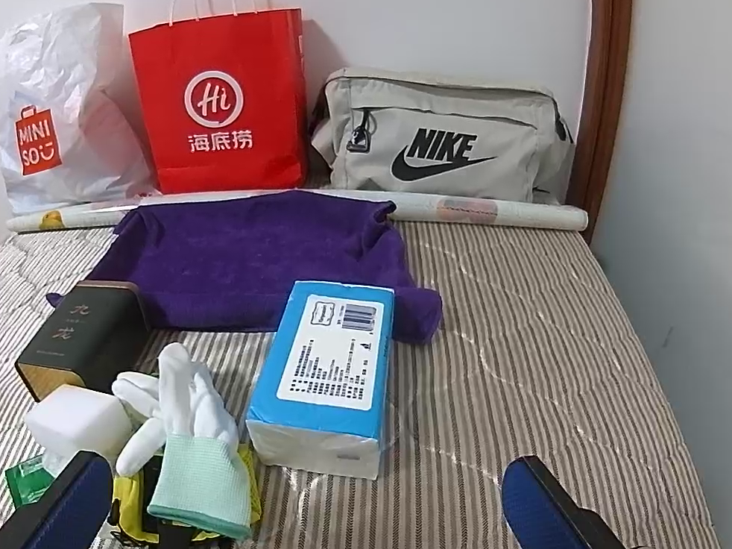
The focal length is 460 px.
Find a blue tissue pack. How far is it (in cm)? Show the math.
Pixel: (317, 404)
Opposite edges: (262, 371), (386, 384)
Size in pixels = √((386 − 262)² + (384 − 371)²) = 125 px
Actual size ≈ 8.9 cm
Depth = focal length × actual size / size in pixels = 460 × 8.9 / 125 = 32.8 cm
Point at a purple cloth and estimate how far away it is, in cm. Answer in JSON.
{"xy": [206, 263], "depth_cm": 54.0}
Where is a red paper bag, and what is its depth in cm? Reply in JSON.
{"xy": [222, 91], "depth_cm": 57.2}
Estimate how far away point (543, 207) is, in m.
0.56
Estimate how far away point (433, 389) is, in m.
0.39
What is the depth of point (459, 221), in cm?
59.0
